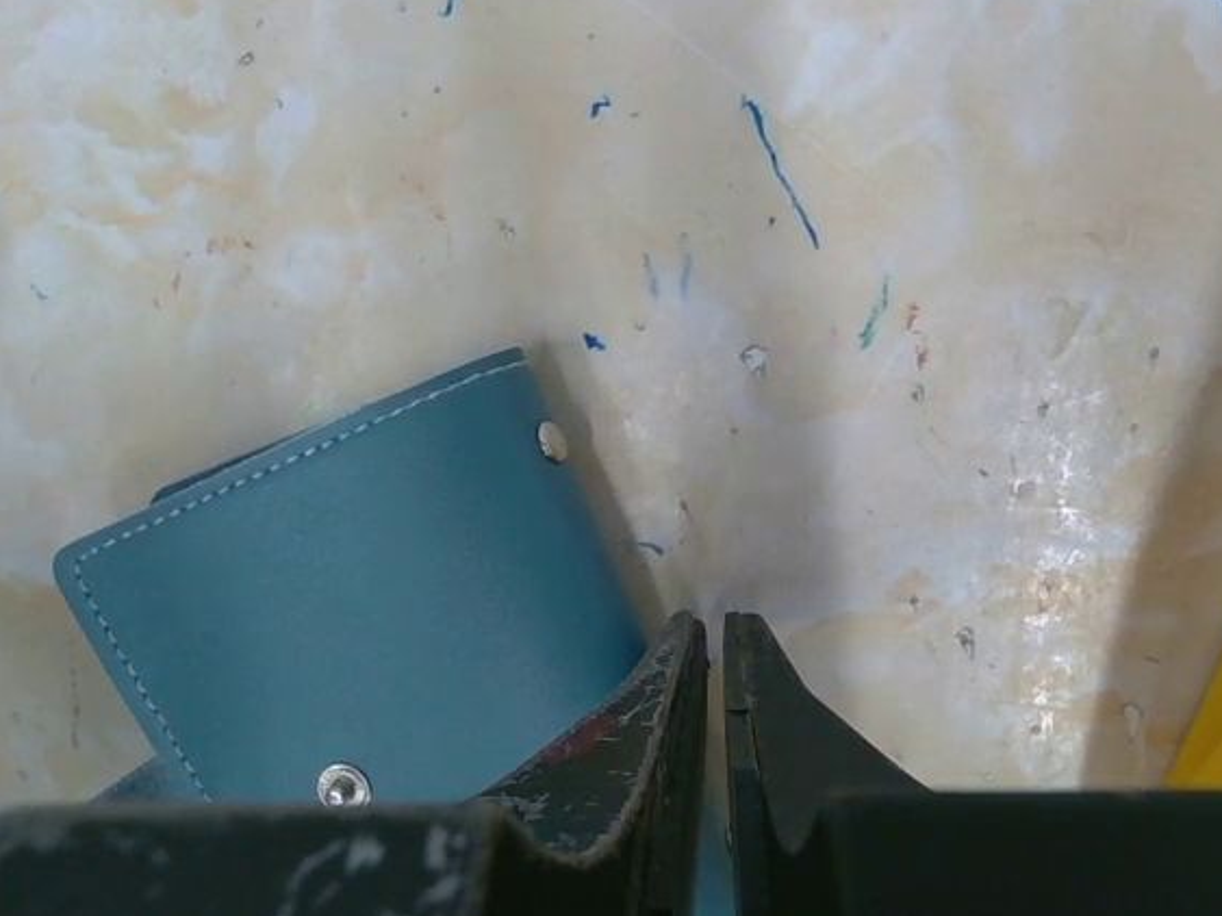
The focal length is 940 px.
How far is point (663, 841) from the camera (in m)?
0.079
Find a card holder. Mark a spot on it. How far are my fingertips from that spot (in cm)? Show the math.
Where the fingertips would meet: pixel (717, 628), depth ~ 14.9 cm
Card holder: pixel (344, 602), depth ~ 14.0 cm
Forward = object depth - fingertip depth = 14.0 - 14.9 = -0.9 cm
Right of the fingertips ~ -5.6 cm
Down from the fingertips ~ -0.5 cm
Total distance = sqrt(forward**2 + right**2 + down**2) = sqrt((-0.9)**2 + (-5.6)**2 + (-0.5)**2) = 5.7 cm
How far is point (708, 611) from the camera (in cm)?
15.6
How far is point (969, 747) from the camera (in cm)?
15.7
